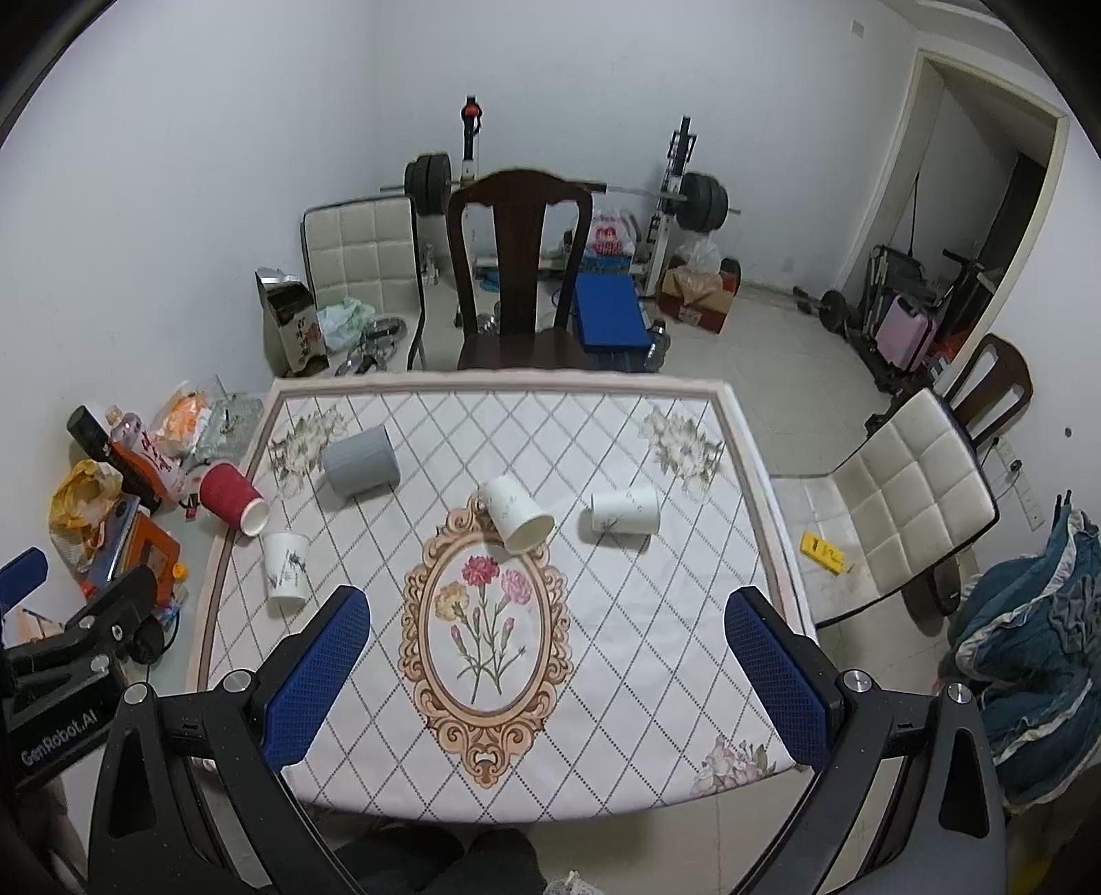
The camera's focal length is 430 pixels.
Turning the photo upside down by flipping it top to bottom, on which side would the grey ribbed mug appear, left or right? Answer: left
To fix the centring error on the grey ribbed mug, should the camera be rotated right or left? Answer: left
